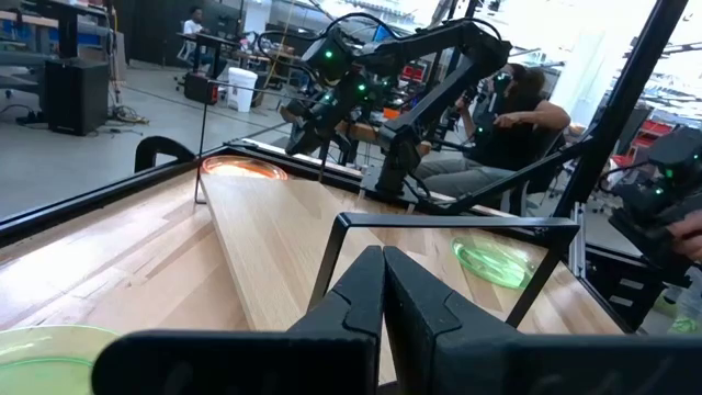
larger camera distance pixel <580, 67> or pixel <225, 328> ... pixel <580, 67>
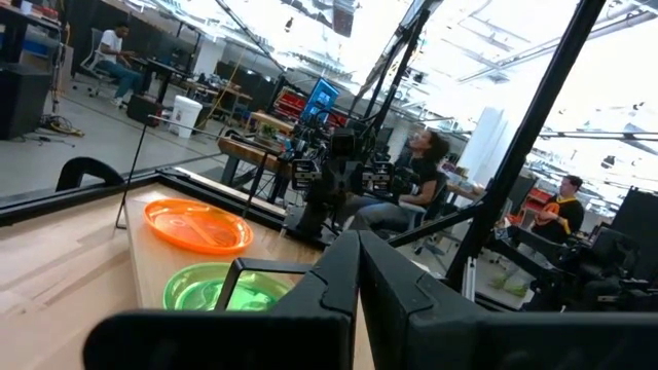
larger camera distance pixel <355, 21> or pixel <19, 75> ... pixel <355, 21>
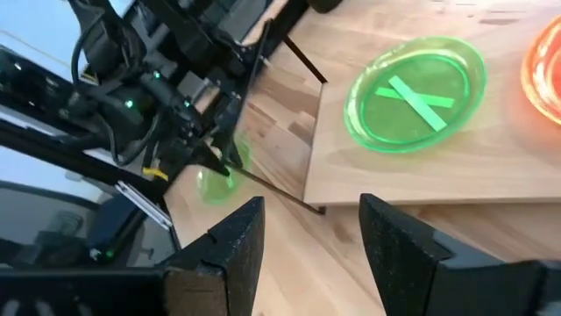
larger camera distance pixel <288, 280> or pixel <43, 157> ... pixel <43, 157>
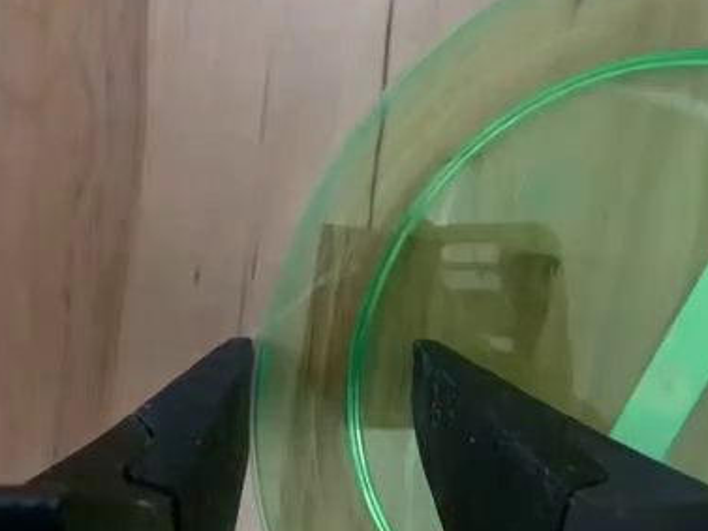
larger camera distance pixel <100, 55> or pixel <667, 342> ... pixel <667, 342>
